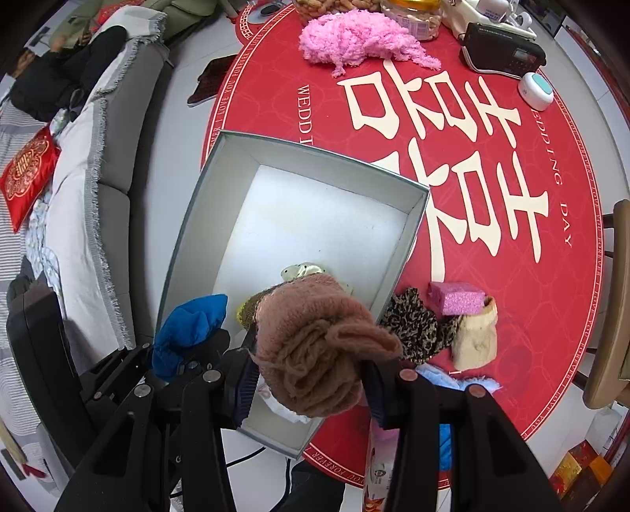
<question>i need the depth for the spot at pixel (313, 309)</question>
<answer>3.4 in</answer>
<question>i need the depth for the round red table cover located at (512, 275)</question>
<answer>8.9 in</answer>
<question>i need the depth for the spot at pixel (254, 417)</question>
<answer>9.3 in</answer>
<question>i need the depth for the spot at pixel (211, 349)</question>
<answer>6.3 in</answer>
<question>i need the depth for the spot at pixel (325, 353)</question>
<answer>3.3 in</answer>
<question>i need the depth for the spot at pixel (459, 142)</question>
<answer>9.3 in</answer>
